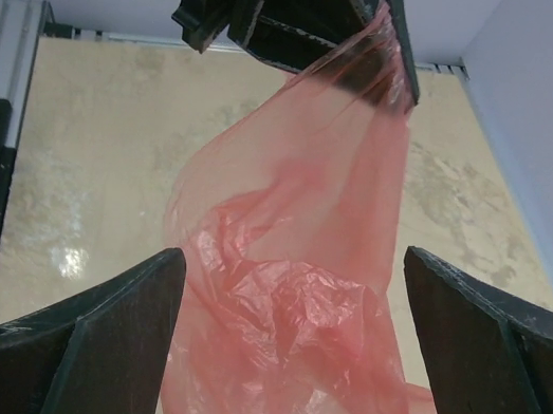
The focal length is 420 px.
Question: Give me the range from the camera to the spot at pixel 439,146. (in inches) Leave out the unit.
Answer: 26.4

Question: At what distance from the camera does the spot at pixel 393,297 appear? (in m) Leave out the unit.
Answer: 0.520

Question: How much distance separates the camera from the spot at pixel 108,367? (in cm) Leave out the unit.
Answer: 9.2

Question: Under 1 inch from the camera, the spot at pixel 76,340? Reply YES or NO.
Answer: NO

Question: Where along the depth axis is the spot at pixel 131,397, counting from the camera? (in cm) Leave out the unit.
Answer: 10.4

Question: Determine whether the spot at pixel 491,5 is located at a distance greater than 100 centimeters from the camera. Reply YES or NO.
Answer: NO

